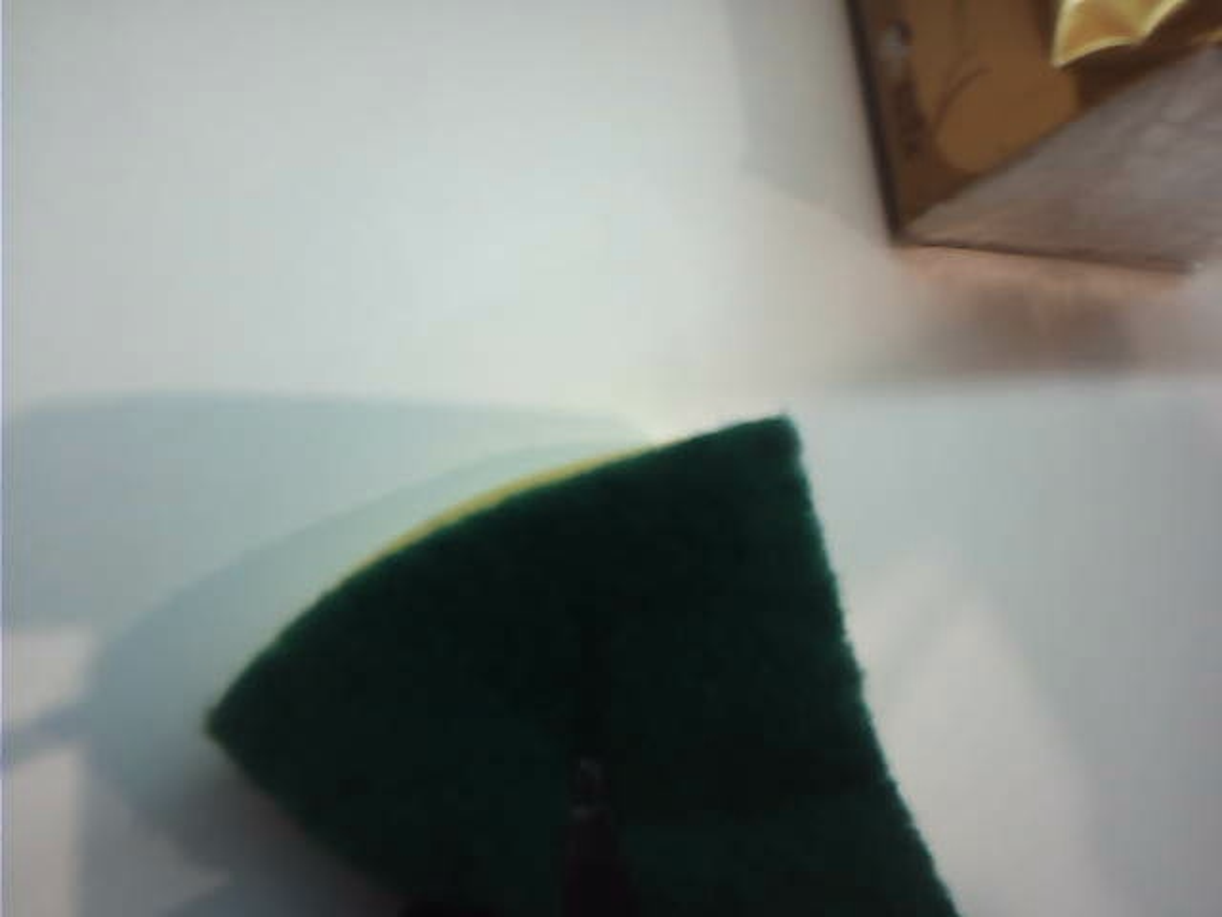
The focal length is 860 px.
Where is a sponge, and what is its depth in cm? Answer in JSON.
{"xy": [631, 612], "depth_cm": 9.1}
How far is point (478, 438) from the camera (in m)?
0.111
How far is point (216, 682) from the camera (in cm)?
9.3
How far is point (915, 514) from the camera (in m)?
0.143
